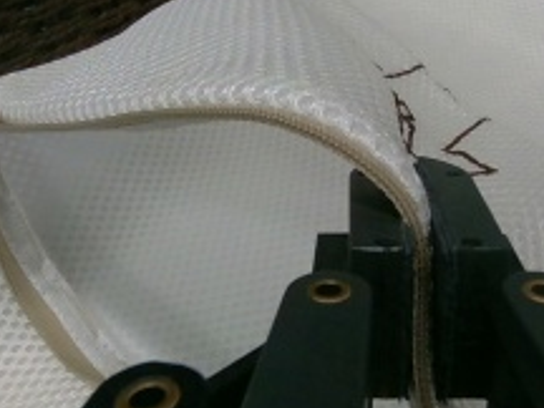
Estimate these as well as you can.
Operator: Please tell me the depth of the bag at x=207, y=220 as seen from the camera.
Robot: 18.9 centimetres
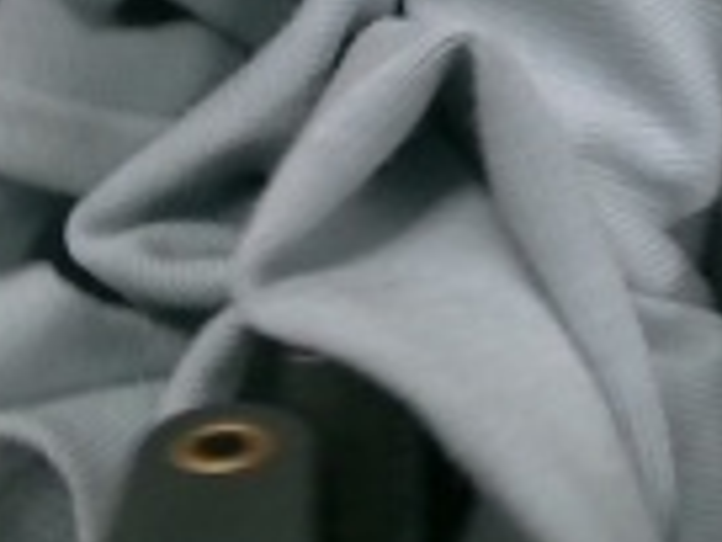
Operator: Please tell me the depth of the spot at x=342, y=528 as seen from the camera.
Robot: 7.6 centimetres
